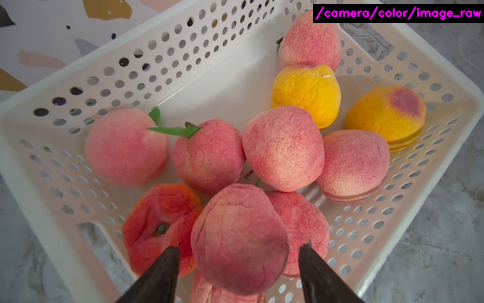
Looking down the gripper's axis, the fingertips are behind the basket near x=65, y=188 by 55 mm.
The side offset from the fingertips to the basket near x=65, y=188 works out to 146 mm left.
